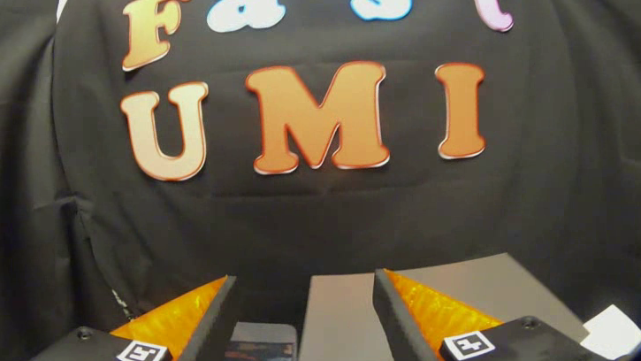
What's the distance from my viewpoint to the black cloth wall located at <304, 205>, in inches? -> 31.9
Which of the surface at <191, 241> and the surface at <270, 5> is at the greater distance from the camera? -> surface at <191, 241>
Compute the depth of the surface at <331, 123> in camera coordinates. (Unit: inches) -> 29.2
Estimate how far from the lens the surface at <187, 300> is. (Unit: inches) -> 4.6
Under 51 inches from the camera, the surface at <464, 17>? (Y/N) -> Y.
